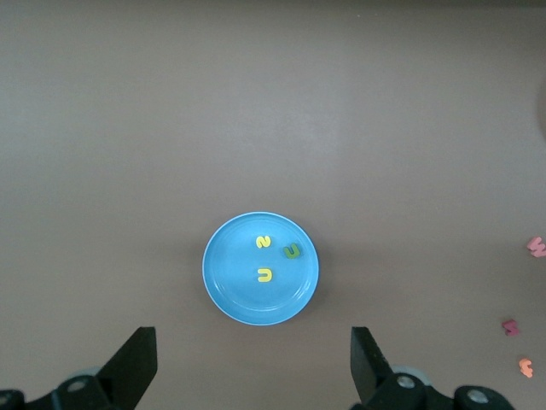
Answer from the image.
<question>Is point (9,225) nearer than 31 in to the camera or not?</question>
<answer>yes</answer>
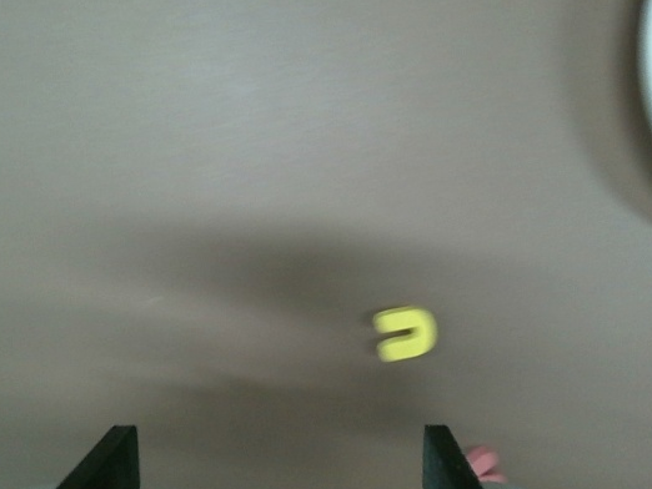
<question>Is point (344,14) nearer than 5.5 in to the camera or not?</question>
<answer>no</answer>
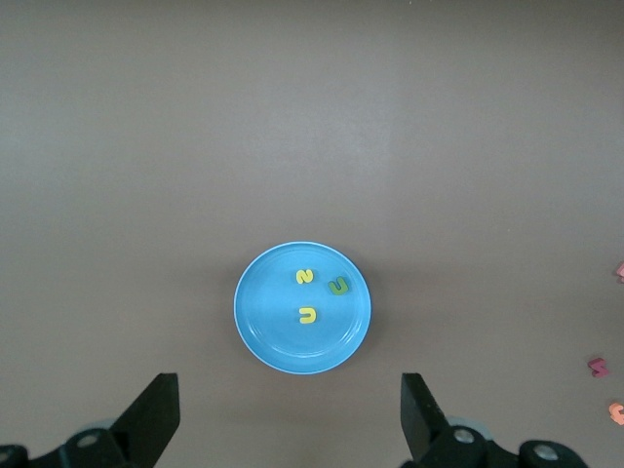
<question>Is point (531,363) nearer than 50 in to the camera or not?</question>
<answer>yes</answer>
